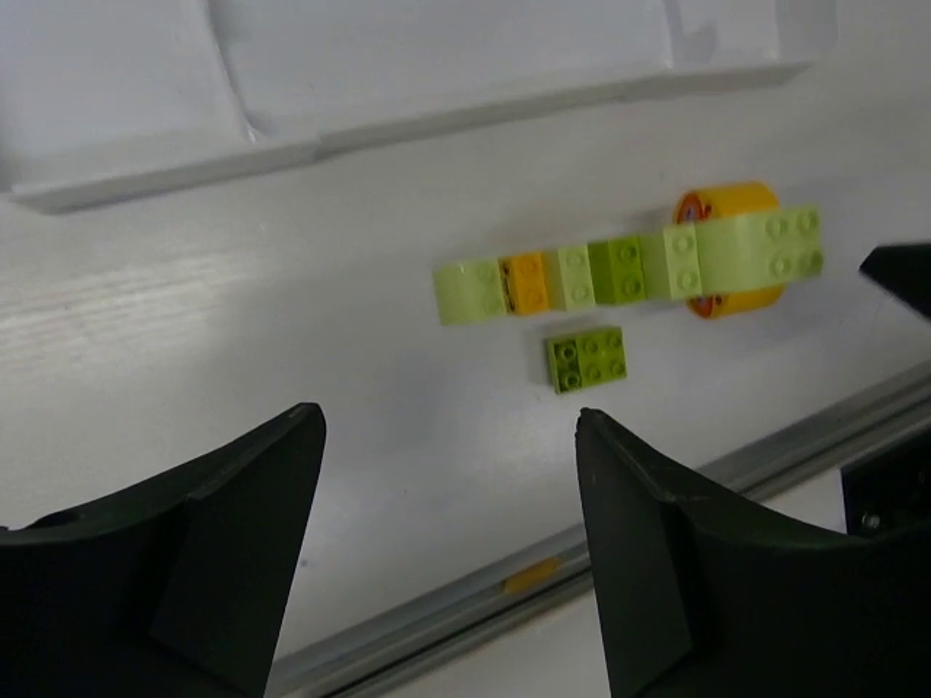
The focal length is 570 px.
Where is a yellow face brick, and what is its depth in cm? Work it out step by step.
Location: (521, 269)
Edges: (520, 254), (530, 313)
Size in the image = √((530 − 520)² + (313 − 254)²) = 60 px
Actual size ≈ 3.0 cm
Distance = focal length × actual size ÷ size in the image = 570 × 3.0 ÷ 60 = 28.5 cm
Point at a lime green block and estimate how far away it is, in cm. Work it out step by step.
Location: (771, 247)
Edges: (700, 259), (819, 242)
Size in the image = √((819 − 700)² + (259 − 242)²) = 120 px
Actual size ≈ 5.2 cm
Distance = focal length × actual size ÷ size in the image = 570 × 5.2 ÷ 120 = 24.7 cm
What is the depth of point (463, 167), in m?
0.31
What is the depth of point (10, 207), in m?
0.24
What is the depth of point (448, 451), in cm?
32.4
